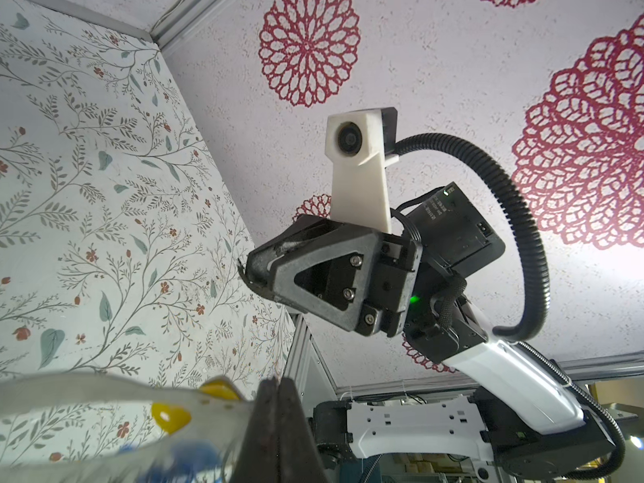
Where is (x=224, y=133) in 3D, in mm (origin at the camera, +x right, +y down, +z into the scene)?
(-243, -251, 635)

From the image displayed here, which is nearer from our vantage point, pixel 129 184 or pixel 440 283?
pixel 440 283

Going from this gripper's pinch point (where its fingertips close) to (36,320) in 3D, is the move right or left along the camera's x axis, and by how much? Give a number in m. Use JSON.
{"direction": "left", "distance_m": 0.250}

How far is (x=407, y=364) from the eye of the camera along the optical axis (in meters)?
0.831

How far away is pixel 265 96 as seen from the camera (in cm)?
59.9

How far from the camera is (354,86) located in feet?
1.904

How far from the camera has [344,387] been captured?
896 millimetres

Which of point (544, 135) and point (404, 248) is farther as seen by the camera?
point (544, 135)

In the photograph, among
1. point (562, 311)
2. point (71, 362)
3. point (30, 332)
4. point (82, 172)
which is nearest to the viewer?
point (30, 332)

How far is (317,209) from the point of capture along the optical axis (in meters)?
0.687

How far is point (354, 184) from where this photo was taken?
0.672 ft

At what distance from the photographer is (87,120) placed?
0.317 m

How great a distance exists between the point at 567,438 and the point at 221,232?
564 mm

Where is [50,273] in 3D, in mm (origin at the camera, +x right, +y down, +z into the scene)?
(-276, 31, 234)

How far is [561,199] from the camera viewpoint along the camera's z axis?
63.0cm

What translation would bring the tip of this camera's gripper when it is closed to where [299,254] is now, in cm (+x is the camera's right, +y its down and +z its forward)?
(0.3, -4.3, 6.1)

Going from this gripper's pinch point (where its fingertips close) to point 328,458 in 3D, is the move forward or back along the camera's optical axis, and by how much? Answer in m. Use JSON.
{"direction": "back", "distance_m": 0.031}

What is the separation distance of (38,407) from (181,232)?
274mm

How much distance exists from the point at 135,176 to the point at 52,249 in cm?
16.2

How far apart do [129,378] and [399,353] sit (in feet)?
2.312

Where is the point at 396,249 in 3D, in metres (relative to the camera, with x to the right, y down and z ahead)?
(0.049, 0.005, 0.200)

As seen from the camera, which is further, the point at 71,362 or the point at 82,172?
the point at 82,172

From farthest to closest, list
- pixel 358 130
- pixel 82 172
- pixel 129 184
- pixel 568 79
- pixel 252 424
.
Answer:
1. pixel 568 79
2. pixel 129 184
3. pixel 82 172
4. pixel 358 130
5. pixel 252 424

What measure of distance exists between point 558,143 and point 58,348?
827 mm

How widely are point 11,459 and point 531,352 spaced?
0.513 meters

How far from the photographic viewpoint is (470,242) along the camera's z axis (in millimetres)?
242

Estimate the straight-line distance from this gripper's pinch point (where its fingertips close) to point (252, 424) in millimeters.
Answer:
23
